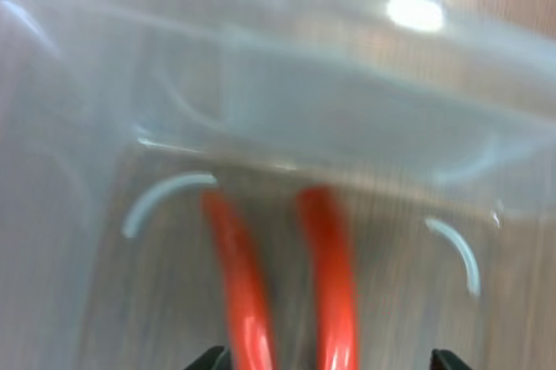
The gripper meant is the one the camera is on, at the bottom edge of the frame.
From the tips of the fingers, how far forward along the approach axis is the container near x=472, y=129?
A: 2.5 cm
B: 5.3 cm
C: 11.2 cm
C
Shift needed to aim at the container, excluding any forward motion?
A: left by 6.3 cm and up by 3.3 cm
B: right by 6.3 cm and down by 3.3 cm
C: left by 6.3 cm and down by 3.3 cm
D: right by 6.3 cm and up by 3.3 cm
D
